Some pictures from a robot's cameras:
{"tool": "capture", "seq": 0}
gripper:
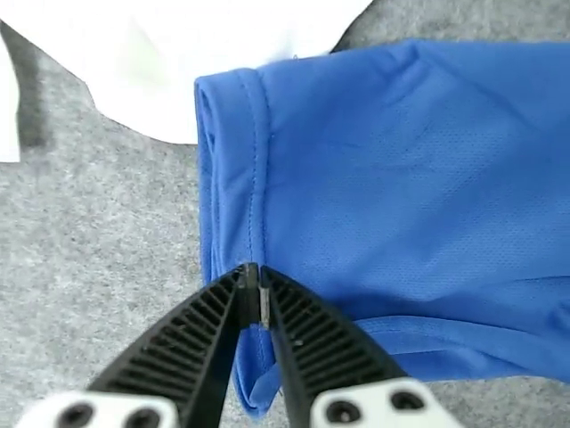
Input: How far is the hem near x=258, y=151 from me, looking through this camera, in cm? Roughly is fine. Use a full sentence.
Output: The image puts the hem near x=258, y=151 at a depth of 14cm.
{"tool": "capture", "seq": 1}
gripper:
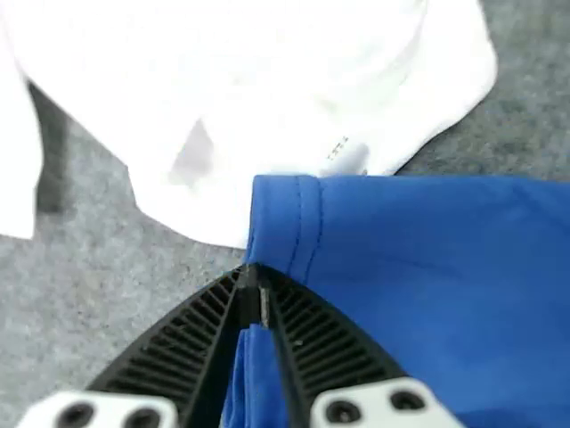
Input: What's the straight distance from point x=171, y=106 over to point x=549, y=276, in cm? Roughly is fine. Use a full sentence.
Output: The estimated distance from point x=549, y=276 to point x=171, y=106 is 14cm.
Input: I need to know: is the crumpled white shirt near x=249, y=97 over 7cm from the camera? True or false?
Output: true
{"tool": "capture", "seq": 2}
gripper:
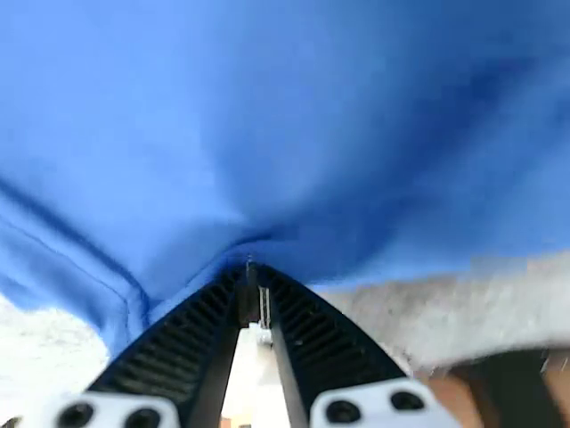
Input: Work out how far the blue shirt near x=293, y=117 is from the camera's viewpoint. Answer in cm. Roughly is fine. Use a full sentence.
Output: Looking through the camera, the blue shirt near x=293, y=117 is about 11cm away.
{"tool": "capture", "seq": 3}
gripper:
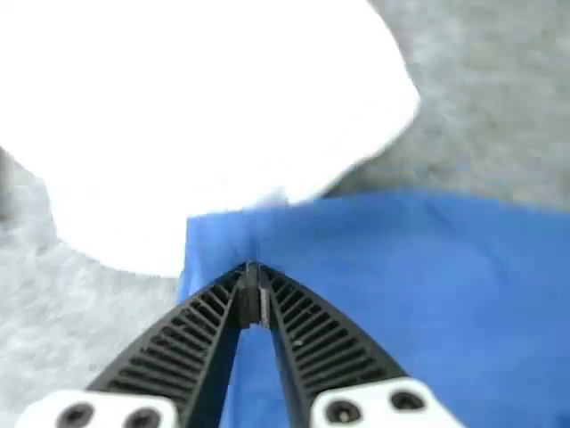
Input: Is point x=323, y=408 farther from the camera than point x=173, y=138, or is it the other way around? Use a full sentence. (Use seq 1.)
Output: Measured from the camera, the farther of point x=323, y=408 and point x=173, y=138 is point x=173, y=138.
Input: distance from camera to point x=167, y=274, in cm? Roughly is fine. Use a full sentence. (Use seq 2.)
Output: Along the camera's viewing axis, point x=167, y=274 is 15cm out.
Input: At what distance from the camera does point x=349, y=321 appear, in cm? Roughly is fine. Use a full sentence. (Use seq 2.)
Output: Along the camera's viewing axis, point x=349, y=321 is 10cm out.
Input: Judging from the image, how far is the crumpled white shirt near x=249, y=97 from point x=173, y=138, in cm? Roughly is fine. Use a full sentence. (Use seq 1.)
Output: The Euclidean distance from the crumpled white shirt near x=249, y=97 to point x=173, y=138 measures 3cm.
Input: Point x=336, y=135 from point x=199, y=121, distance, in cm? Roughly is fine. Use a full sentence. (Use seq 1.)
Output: The Euclidean distance from point x=336, y=135 to point x=199, y=121 measures 4cm.
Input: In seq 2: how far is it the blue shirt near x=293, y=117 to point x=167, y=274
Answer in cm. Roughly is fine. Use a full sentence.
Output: Going straight from the blue shirt near x=293, y=117 to point x=167, y=274 covers 8cm.
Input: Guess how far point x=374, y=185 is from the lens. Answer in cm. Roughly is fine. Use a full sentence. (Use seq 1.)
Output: Seen from the camera, point x=374, y=185 lies at a depth of 12cm.
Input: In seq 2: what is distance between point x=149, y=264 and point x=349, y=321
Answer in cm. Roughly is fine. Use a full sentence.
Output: Measured in 3D, the distance from point x=149, y=264 to point x=349, y=321 is 8cm.
